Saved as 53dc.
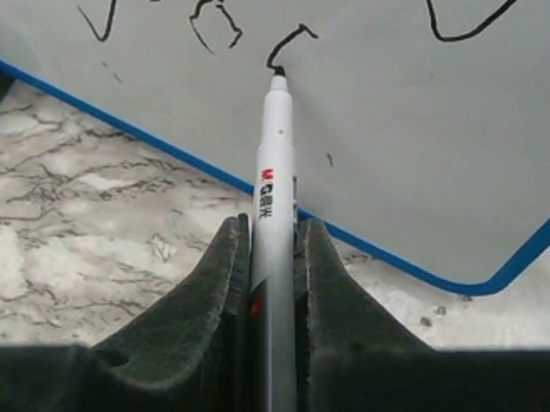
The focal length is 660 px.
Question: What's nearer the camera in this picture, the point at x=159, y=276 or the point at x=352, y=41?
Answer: The point at x=352, y=41.

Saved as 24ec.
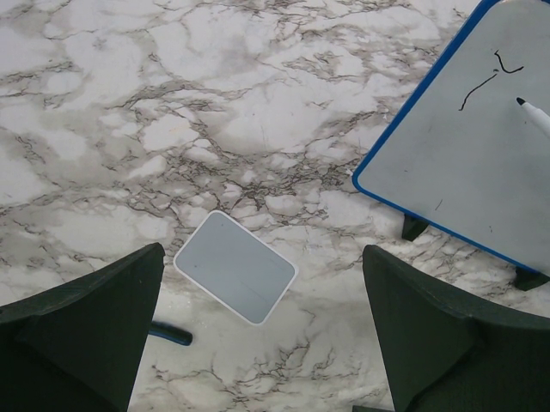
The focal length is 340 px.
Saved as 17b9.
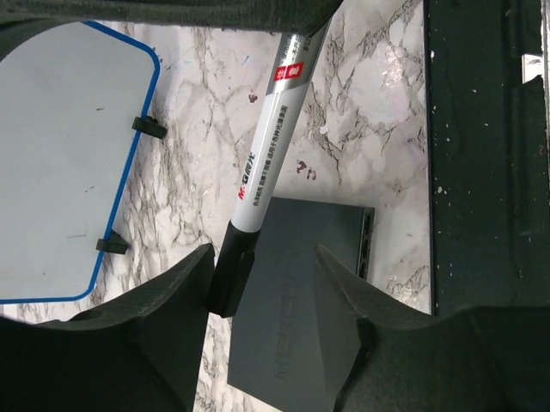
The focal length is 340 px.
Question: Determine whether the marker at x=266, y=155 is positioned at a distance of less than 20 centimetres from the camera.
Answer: Yep.

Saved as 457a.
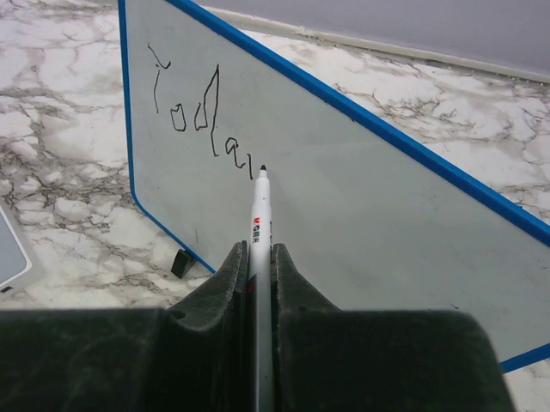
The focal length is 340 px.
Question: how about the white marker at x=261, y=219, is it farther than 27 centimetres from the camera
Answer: Nope.

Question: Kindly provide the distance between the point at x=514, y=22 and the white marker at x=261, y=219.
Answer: 54.8 centimetres.

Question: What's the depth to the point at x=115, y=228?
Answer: 34.3 centimetres.

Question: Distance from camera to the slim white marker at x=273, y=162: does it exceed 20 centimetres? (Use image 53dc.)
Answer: Nope.

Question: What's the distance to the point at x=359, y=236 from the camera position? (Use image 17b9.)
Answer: 21.8 centimetres.

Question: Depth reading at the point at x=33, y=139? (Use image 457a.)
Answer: 38.3 centimetres.

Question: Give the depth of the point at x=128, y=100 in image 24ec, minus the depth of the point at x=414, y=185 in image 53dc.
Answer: 16.2 centimetres.

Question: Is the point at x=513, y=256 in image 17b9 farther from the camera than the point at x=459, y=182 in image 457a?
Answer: Yep.

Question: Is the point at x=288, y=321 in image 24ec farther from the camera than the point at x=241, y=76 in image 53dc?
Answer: Yep.

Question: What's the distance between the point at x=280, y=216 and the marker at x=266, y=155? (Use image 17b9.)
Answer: 16.0 centimetres.

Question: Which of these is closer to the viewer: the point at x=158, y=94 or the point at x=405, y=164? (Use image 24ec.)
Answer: The point at x=405, y=164.

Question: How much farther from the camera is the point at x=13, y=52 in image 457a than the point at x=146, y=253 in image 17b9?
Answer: 6.8 centimetres.

